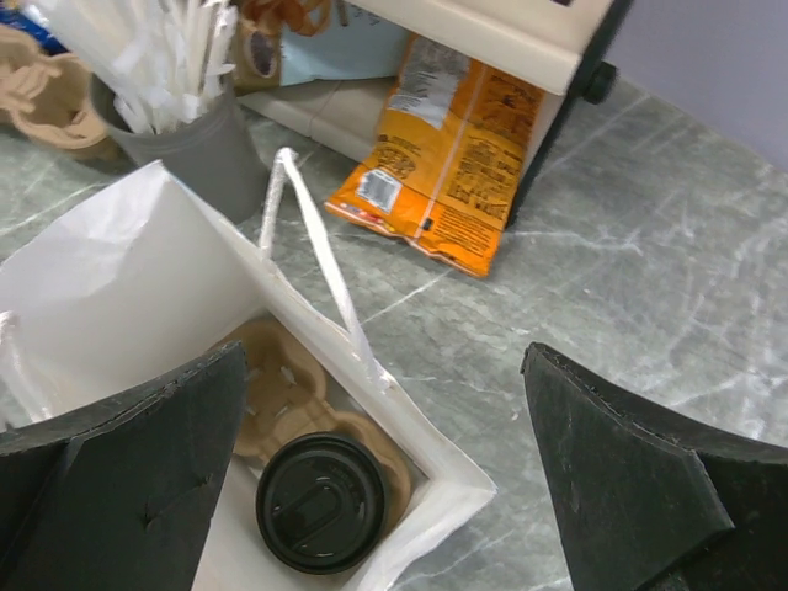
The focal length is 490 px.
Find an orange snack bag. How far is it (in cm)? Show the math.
Location: (438, 177)
Endpoints: (379, 125), (517, 186)
Apparent span = sqrt((517 - 379)**2 + (186 - 125)**2) = 151 px
Actual span ~ 15.0 cm
Distance = focal length * actual span / apparent span = 490 * 15.0 / 151 = 48.7 cm
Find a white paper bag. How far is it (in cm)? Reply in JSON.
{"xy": [140, 277], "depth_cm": 26.6}
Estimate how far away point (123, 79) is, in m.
0.335
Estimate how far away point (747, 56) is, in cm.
49.5
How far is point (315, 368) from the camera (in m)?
0.423
